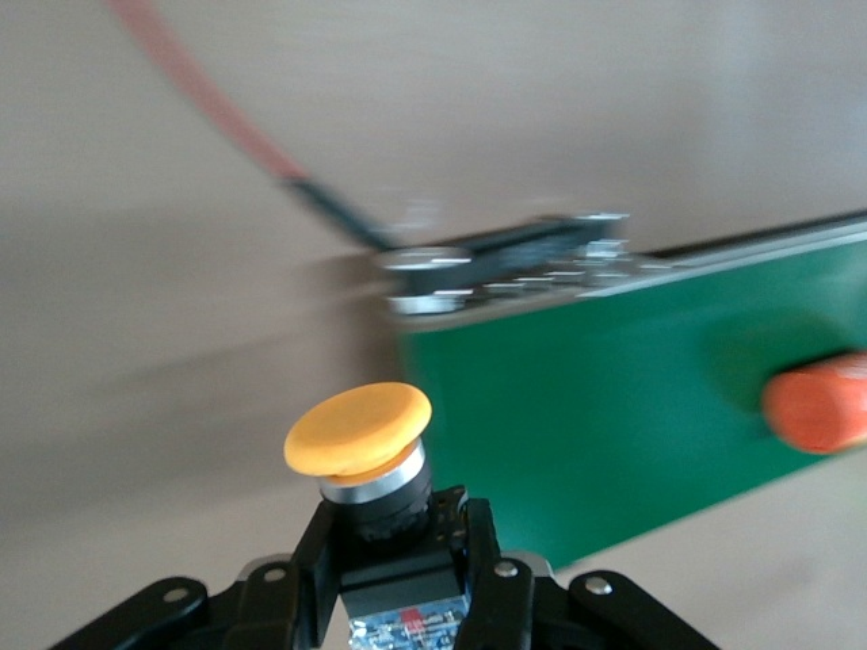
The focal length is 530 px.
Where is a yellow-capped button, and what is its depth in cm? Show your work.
Position in the image: (347, 436)
Edges: (286, 440), (429, 420)
Size in the image = √((429 − 286)² + (440 − 420)²) = 144 px
Actual size ≈ 3.5 cm
Distance = focal length × actual size / size in the image = 530 × 3.5 / 144 = 12.9 cm
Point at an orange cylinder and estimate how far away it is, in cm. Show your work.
Position in the image: (814, 405)
Edges: (814, 364), (814, 452)
Size in the image = 452 − 364 = 88 px
Actual size ≈ 5.0 cm
Distance = focal length × actual size / size in the image = 530 × 5.0 / 88 = 30.1 cm
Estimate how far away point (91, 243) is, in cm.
21.3
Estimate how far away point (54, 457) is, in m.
0.234
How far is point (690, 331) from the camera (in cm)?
25.7
